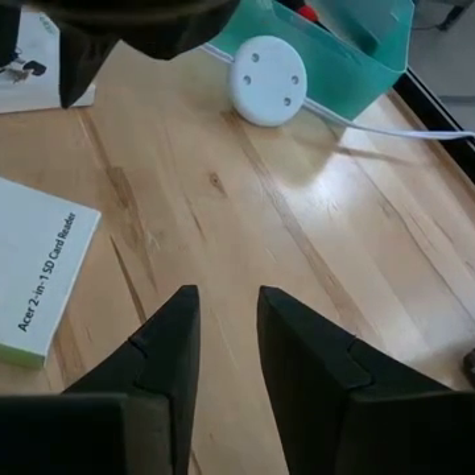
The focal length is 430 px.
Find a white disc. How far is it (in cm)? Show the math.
Location: (267, 79)
Endpoints: (267, 36), (267, 126)
Apparent size = 126 - 36 = 90 px
Actual size ≈ 6.8 cm
Distance = focal length · actual size / apparent size = 430 · 6.8 / 90 = 32.5 cm
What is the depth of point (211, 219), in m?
0.27
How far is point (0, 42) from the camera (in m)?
0.25
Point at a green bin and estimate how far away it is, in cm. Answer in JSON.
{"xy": [354, 58], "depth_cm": 34.4}
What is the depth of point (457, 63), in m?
2.92
